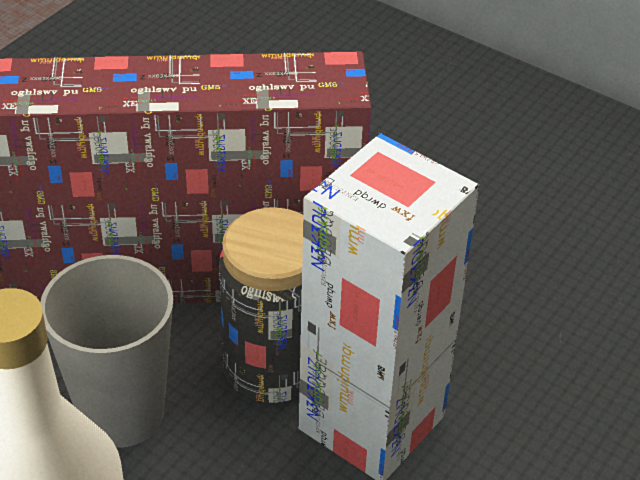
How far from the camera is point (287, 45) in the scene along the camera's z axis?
1174 mm

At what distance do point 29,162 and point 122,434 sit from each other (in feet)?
0.611

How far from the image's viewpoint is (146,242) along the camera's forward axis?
2.963 ft

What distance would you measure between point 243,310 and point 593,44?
1.574 feet

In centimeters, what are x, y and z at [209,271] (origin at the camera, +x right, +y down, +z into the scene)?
(-7.9, 2.2, 92.8)

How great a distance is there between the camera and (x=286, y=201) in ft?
2.901

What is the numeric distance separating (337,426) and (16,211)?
0.258 meters

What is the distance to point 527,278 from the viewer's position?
0.977 m

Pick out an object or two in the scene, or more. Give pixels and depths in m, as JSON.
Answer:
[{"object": "box", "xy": [381, 302], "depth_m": 0.731}]

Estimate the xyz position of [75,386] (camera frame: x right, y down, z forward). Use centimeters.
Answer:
(-15.2, 9.1, 81.2)

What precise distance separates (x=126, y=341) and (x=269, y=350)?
101 millimetres

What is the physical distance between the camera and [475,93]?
1132 mm

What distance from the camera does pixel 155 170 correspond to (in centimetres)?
85.7

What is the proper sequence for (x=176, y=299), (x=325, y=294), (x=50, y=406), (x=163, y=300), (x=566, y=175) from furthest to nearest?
(x=566, y=175), (x=176, y=299), (x=163, y=300), (x=325, y=294), (x=50, y=406)

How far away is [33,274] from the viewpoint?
91.8cm

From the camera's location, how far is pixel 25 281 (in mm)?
923

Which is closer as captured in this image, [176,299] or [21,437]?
[21,437]

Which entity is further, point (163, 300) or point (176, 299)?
point (176, 299)
